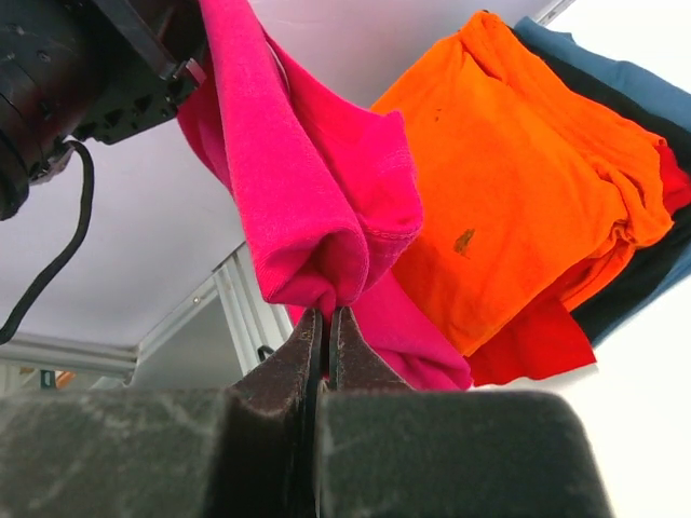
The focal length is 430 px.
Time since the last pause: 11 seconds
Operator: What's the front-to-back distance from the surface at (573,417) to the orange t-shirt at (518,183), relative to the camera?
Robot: 26.7 centimetres
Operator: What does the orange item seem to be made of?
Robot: It seems to be made of soft fabric.
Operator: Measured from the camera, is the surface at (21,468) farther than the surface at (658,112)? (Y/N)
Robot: N
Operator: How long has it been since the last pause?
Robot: It has been 11 seconds since the last pause.
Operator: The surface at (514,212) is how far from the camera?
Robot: 29.7 centimetres
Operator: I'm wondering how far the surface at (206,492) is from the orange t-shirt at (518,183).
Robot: 30.9 centimetres
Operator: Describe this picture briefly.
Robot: A gripper pinches a bright pink piece of clothing next to a pile of folded garments on a white surface, with part of a black robot arm at the upper left.
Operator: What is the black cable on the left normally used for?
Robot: A cable like that normally carries power or data signals.
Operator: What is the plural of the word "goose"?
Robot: The plural of "goose" is "geese".
